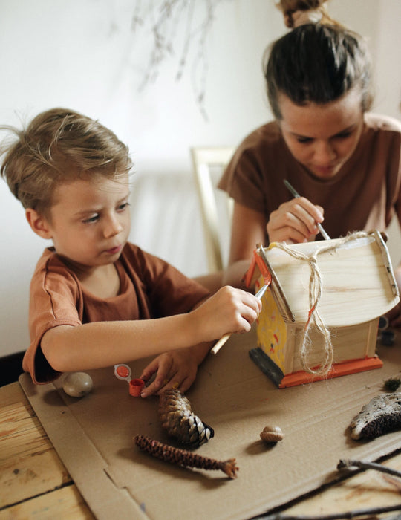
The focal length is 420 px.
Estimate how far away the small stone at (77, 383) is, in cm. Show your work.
Endpoints: (62, 385), (93, 385)
Physical span ≈ 4.9 cm
Span in the image = 93 - 62 = 31 px
Depth = focal length × physical span / span in the image = 420 × 4.9 / 31 = 66.4 cm
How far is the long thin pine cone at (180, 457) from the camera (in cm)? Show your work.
Endpoints: (135, 444), (238, 471)
Physical span ≈ 12.8 cm
Span in the image = √((238 - 135)² + (471 - 444)²) = 106 px
Depth = focal length × physical span / span in the image = 420 × 12.8 / 106 = 50.7 cm
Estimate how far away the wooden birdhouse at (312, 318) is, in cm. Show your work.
Endpoints: (321, 240), (321, 379)
Physical span ≈ 21.7 cm
Span in the image = 379 - 240 = 139 px
Depth = focal length × physical span / span in the image = 420 × 21.7 / 139 = 65.6 cm
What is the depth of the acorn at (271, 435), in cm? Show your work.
Endpoints: (259, 435), (283, 435)
Physical span ≈ 3.1 cm
Span in the image = 283 - 259 = 24 px
Depth = focal length × physical span / span in the image = 420 × 3.1 / 24 = 54.2 cm
